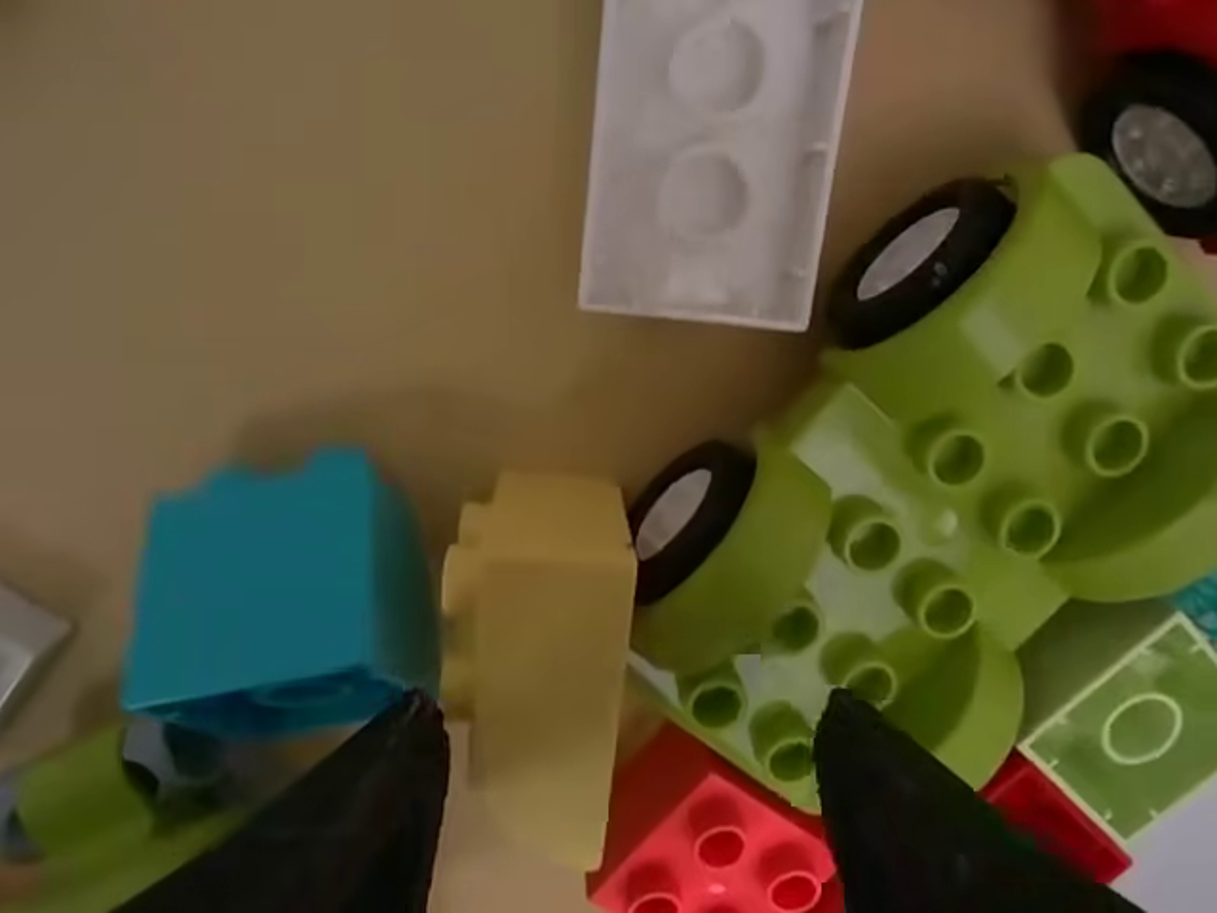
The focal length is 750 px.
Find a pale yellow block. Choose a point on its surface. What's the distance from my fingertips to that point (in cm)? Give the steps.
Where the fingertips would meet: at (628, 733), depth ≈ 9.5 cm
Pale yellow block: at (542, 657), depth ≈ 9.4 cm
Ahead = object depth − fingertip depth = 9.4 − 9.5 = -0.1 cm
Right of the fingertips ≈ -1.1 cm
Down from the fingertips ≈ -1.0 cm
Total distance = √(ahead² + right² + down²) = √((-0.1)² + (-1.1)² + (-1.0)²) = 1.5 cm
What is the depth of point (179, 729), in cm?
11.5
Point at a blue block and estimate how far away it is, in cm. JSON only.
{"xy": [276, 592], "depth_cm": 9.5}
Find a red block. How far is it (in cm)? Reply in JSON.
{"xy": [714, 828], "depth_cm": 12.0}
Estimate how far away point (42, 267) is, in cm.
10.7
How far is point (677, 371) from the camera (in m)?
0.119
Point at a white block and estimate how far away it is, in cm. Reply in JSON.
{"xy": [714, 172], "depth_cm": 10.1}
